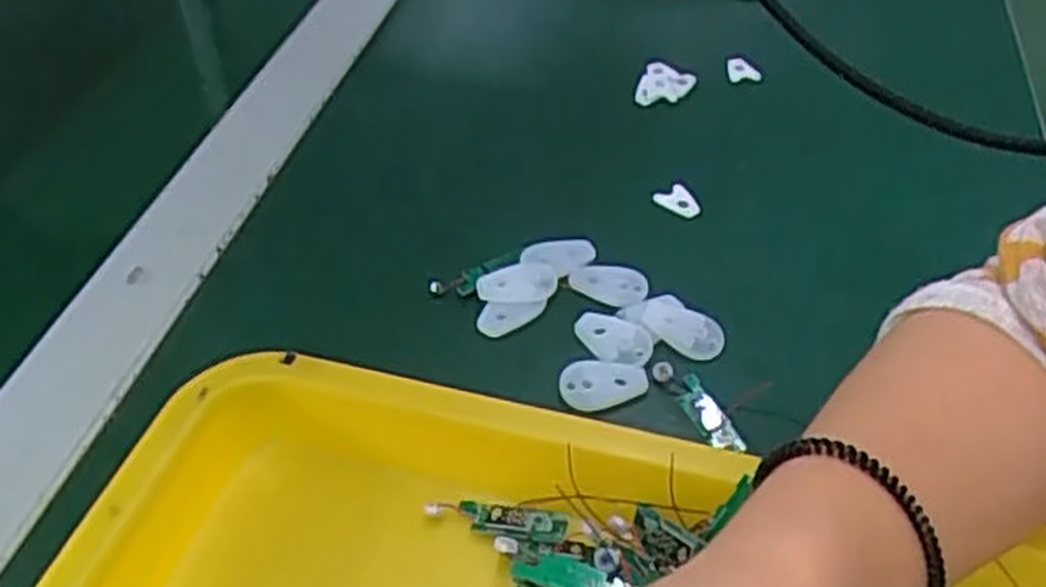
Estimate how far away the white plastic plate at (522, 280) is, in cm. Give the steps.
Edge pixels: (476, 283), (558, 283)
Physical size ≈ 3.7 cm
Apparent size = 558 − 476 = 82 px
Focal length ≈ 950 px
Depth = focal length × physical size ÷ apparent size = 950 × 3.7 ÷ 82 = 42.9 cm
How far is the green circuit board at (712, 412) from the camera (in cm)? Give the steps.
Edge pixels: (684, 375), (743, 451)
Physical size ≈ 3.9 cm
Apparent size = √((743 − 684)² + (451 − 375)²) = 96 px
Depth = focal length × physical size ÷ apparent size = 950 × 3.9 ÷ 96 = 38.6 cm
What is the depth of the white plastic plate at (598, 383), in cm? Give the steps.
Edge pixels: (558, 386), (649, 386)
Physical size ≈ 3.7 cm
Apparent size = 649 − 558 = 91 px
Depth = focal length × physical size ÷ apparent size = 950 × 3.7 ÷ 91 = 38.6 cm
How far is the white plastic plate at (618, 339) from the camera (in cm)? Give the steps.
Edge pixels: (573, 331), (653, 347)
Physical size ≈ 3.5 cm
Apparent size = √((653 − 573)² + (347 − 331)²) = 82 px
Depth = focal length × physical size ÷ apparent size = 950 × 3.5 ÷ 82 = 40.5 cm
